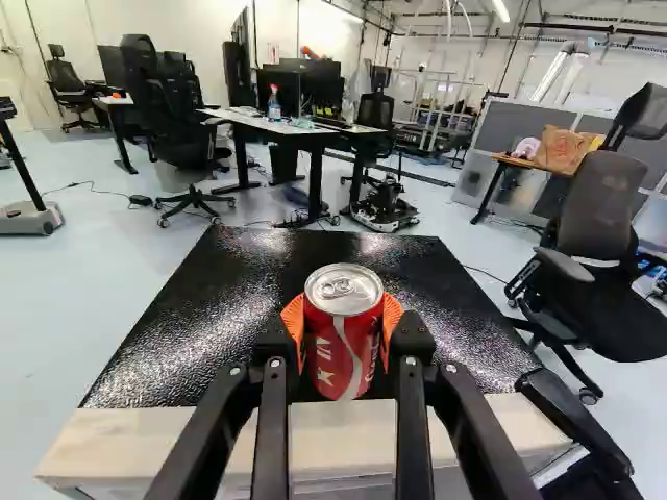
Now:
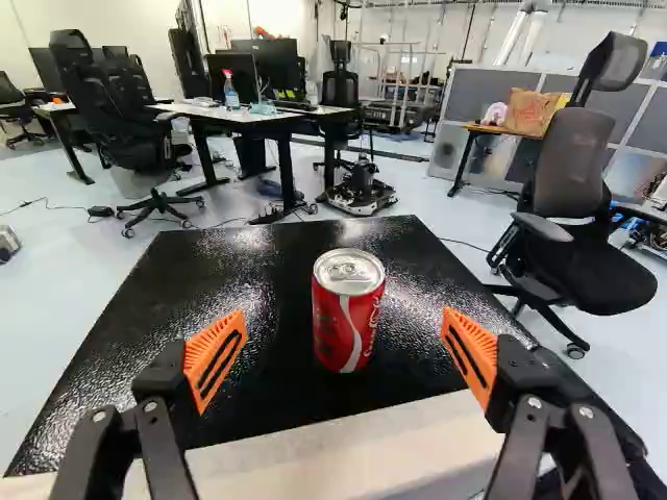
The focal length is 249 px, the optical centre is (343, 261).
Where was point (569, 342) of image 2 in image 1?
[583, 386]
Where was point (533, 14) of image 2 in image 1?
[574, 55]
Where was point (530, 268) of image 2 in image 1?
[549, 304]
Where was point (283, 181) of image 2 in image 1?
[311, 191]
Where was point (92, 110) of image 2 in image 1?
[148, 108]
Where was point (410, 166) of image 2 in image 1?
[435, 189]
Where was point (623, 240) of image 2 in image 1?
[650, 288]
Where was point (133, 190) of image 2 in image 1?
[174, 184]
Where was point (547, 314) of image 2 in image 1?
[562, 353]
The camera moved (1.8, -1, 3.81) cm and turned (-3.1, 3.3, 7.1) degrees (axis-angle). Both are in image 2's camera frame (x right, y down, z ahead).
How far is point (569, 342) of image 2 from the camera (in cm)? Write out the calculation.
In image 1: (583, 386)
Lens distortion: small
Without the rotation = (583, 386) rotated by (3.1, -3.3, -7.1) degrees = (564, 336)
Shift in y = 336 - 342 = -6 px, too small to triangulate
Estimated depth ≈ 123.8 cm
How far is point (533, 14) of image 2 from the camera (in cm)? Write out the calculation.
In image 1: (574, 55)
Lens distortion: too large to triangulate
Estimated depth ≈ 241.6 cm
